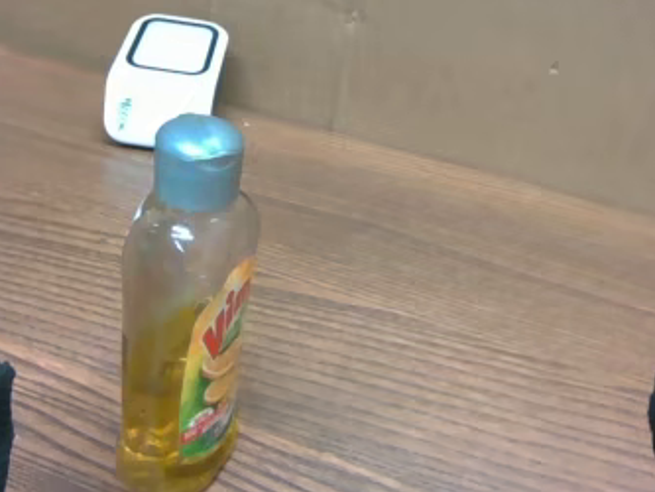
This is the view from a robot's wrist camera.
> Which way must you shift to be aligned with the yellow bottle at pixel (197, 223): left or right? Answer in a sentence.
Relative to my fingers, the yellow bottle at pixel (197, 223) is on my left.
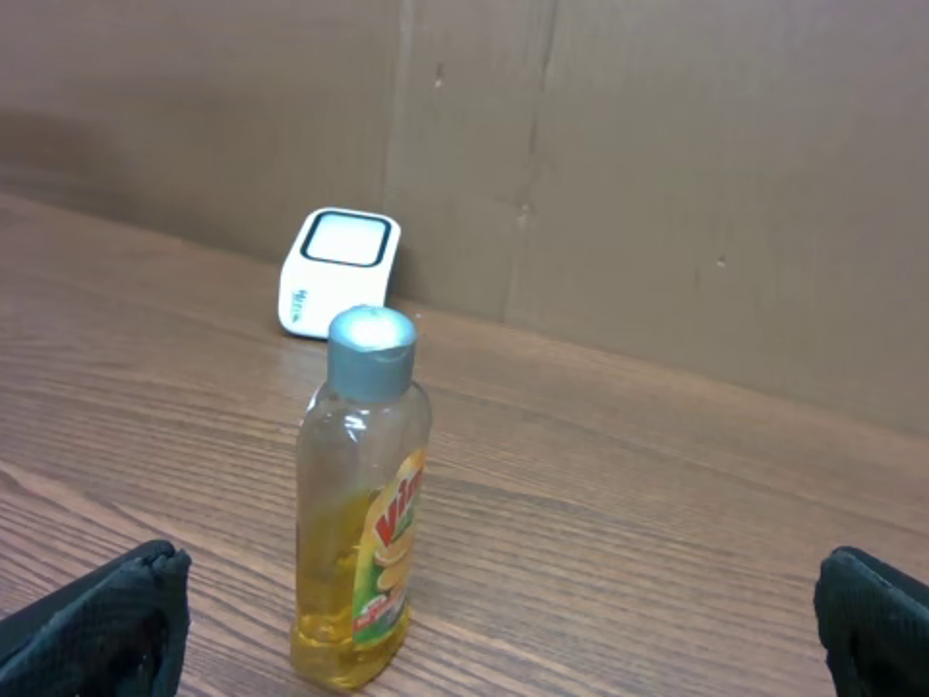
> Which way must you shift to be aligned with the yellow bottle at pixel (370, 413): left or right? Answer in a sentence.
Relative to my fingers, the yellow bottle at pixel (370, 413) is on my left.
